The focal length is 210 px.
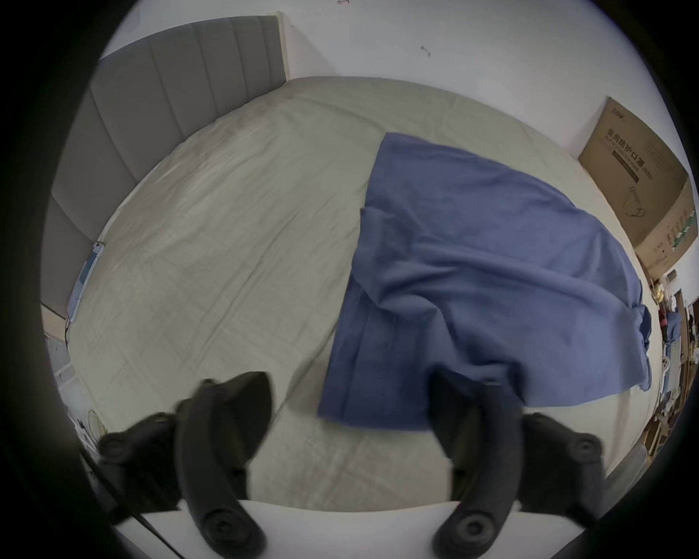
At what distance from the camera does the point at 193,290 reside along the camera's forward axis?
0.489 ft

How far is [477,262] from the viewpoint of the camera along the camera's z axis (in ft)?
0.50

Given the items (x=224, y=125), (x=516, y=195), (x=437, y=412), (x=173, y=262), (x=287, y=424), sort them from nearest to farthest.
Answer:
(x=437, y=412) → (x=287, y=424) → (x=173, y=262) → (x=516, y=195) → (x=224, y=125)

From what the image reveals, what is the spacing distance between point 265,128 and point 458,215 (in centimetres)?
35.1

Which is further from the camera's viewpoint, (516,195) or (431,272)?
(516,195)

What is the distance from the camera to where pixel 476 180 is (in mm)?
217

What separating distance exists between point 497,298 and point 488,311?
0.68 inches

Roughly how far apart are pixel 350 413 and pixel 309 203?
180 mm

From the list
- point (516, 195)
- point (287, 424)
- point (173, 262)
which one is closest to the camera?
point (287, 424)

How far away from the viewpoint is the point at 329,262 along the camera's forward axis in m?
0.16

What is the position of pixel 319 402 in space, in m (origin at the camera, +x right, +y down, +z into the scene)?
(-0.020, 0.078, 0.115)

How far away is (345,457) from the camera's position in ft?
0.32

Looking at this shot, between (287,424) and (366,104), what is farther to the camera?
(366,104)

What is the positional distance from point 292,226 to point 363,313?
101 mm

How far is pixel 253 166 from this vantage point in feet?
0.74

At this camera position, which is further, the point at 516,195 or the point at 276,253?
the point at 516,195

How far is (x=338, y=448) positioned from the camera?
0.10 m

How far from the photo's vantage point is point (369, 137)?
255 millimetres

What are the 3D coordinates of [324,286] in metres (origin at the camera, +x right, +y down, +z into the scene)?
(-0.019, 0.004, 0.152)

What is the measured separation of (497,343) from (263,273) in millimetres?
194

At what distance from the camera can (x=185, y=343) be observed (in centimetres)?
12.8

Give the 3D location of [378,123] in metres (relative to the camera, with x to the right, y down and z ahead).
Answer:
(0.048, -0.266, 0.283)

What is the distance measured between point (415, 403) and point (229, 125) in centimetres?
57.2
